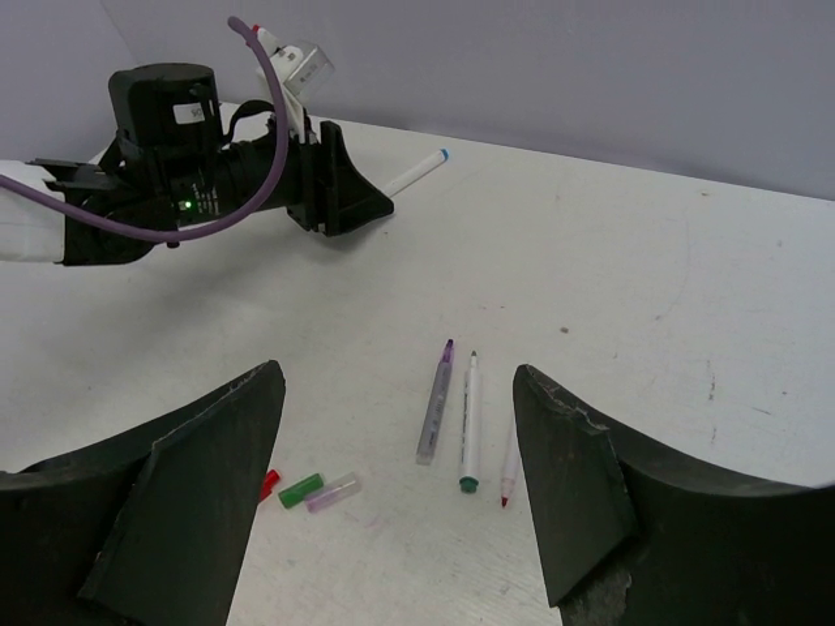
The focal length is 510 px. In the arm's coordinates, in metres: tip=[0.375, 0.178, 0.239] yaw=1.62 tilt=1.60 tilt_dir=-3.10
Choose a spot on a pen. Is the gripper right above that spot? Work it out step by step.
Pen: pixel (431, 431)
Where the gripper would land: (470, 578)
Error right in the image ≈ -0.021 m
Error up in the image ≈ 0.096 m
Image right, in the arm's axes = (cos(yaw), sin(yaw)) = (cos(1.62), sin(1.62)) = (-0.049, 0.999)
Image up, in the arm's axes = (-sin(yaw), cos(yaw)) = (-0.999, -0.049)
Move = error right × image right + error up × image up = -0.021 × (-0.049, 0.999) + 0.096 × (-0.999, -0.049) = (-0.095, -0.026) m
Goal = tip + move = (0.375, 0.178) + (-0.095, -0.026) = (0.280, 0.152) m
Length of the move = √((-0.095)² + (-0.026)²) = 0.098 m
Lined up (within 0.02 m)? 0.098 ≥ 0.02, so no
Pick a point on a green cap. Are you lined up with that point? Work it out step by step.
Green cap: pixel (294, 494)
Where the gripper would land: (470, 578)
Error right in the image ≈ -0.119 m
Error up in the image ≈ 0.056 m
Image right, in the arm's axes = (cos(yaw), sin(yaw)) = (cos(1.62), sin(1.62)) = (-0.049, 0.999)
Image up, in the arm's axes = (-sin(yaw), cos(yaw)) = (-0.999, -0.049)
Move = error right × image right + error up × image up = -0.119 × (-0.049, 0.999) + 0.056 × (-0.999, -0.049) = (-0.050, -0.122) m
Goal = tip + move = (0.375, 0.178) + (-0.050, -0.122) = (0.325, 0.056) m
Length of the move = √((-0.050)² + (-0.122)²) = 0.132 m
Lined up (within 0.02 m)? 0.132 ≥ 0.02, so no
